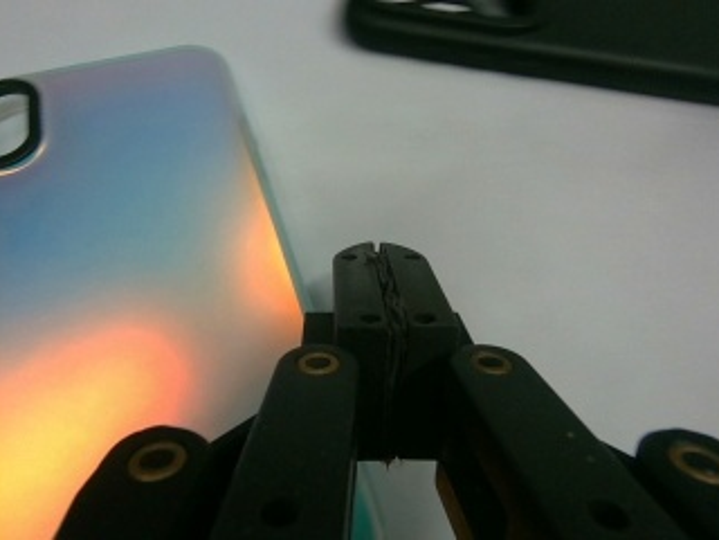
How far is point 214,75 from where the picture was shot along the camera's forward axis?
142mm

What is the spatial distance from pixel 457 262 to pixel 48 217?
0.316ft

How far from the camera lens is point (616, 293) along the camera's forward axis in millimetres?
125

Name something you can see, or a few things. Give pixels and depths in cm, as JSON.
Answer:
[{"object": "iridescent phone case", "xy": [102, 304], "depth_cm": 9.6}]

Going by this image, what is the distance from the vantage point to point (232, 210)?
0.113m

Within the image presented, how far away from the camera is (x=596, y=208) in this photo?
138 millimetres

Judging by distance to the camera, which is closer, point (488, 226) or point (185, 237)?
point (185, 237)

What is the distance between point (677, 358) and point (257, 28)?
6.13 inches

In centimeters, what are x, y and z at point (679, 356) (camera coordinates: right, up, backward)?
(7.5, -2.0, -11.8)

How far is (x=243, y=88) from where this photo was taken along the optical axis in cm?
14.8

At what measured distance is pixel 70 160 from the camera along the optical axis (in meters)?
0.114

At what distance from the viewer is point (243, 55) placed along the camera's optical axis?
0.509 feet

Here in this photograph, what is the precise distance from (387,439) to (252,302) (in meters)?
0.041

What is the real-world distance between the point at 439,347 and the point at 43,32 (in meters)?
0.166

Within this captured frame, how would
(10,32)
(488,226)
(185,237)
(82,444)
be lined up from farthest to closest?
(10,32)
(488,226)
(185,237)
(82,444)

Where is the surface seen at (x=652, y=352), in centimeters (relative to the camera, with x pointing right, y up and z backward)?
(6.9, -1.9, -11.8)

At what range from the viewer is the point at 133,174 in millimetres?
113

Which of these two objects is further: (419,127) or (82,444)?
(419,127)
